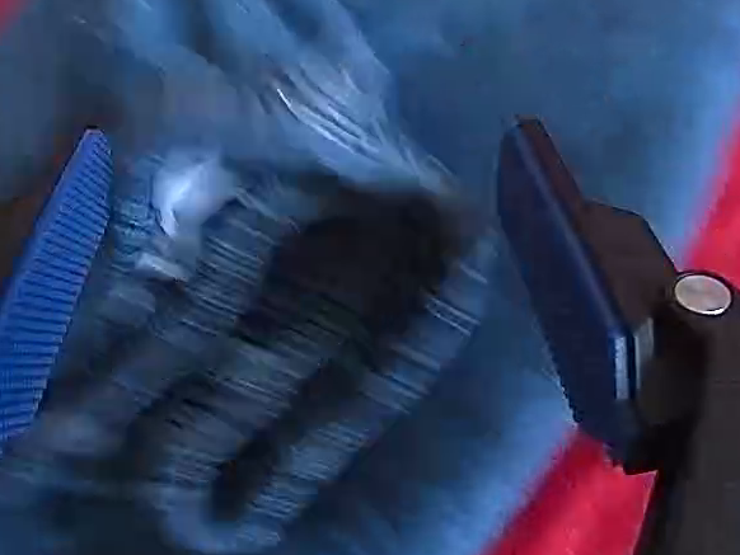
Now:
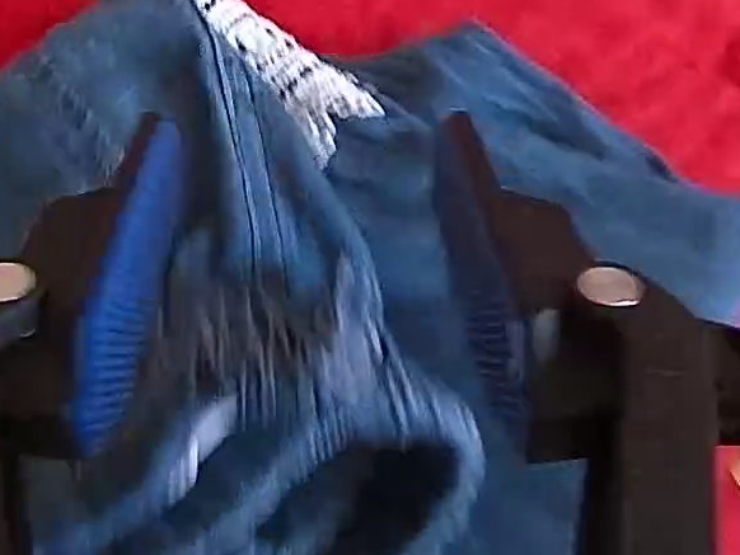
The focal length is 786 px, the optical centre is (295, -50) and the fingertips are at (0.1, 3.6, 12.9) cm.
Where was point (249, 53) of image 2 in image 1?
out of view
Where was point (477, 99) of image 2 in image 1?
out of view
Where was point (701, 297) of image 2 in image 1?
[707, 14]
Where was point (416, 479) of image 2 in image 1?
[428, 236]
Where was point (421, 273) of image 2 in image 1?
[431, 34]
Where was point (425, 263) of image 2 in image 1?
[434, 25]
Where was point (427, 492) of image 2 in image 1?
[443, 252]
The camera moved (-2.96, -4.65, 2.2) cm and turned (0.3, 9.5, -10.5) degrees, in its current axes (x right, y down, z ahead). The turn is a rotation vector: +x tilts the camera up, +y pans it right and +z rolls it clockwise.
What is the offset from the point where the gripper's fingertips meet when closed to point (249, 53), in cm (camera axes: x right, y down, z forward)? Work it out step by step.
Match in image 1: out of view, so can't triangulate
Depth ≈ 18.8 cm
Right of the camera = (x − centre x) × depth ÷ focal length = (249 − 295) × 18.8 ÷ 786 = -1.1 cm
Down from the camera = (y − centre y) × depth ÷ focal length = (53 − (-50)) × 18.8 ÷ 786 = 2.5 cm
From the fingertips = (right, down, depth) − fingertips = (-1.1, 2.5, 18.8) − (0.1, 3.6, 12.9) = (-1.2, -1.1, 5.9) cm
Between the fingers? no
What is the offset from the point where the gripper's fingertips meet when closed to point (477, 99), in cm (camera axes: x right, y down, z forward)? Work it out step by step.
Match in image 1: out of view, so can't triangulate
Depth ≈ 19.3 cm
Right of the camera ≈ 4.6 cm
Down from the camera ≈ 3.8 cm
From the fingertips = (right, down, depth) − fingertips = (4.6, 3.8, 19.3) − (0.1, 3.6, 12.9) = (4.5, 0.2, 6.4) cm
Between the fingers? no
